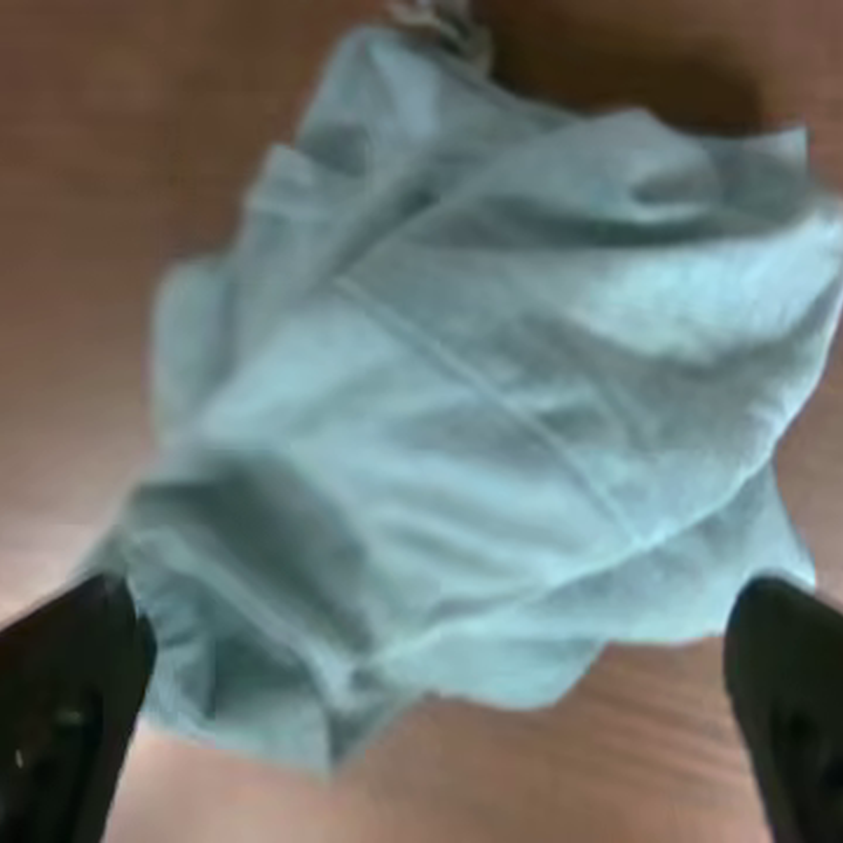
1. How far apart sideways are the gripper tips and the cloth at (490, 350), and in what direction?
right by 1.1 cm
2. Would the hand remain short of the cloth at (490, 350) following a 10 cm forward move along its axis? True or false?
false
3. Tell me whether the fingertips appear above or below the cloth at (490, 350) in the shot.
below
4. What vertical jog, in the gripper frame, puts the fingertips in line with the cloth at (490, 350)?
up by 2.2 cm
